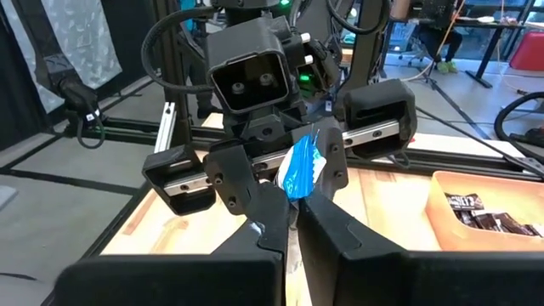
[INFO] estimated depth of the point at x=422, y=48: 3.75m
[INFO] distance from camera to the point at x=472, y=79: 3.69m
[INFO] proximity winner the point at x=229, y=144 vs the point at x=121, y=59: the point at x=229, y=144
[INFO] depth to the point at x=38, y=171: 1.86m
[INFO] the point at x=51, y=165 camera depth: 1.92m
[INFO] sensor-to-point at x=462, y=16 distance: 3.41m
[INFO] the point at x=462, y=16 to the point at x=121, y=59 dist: 4.07m
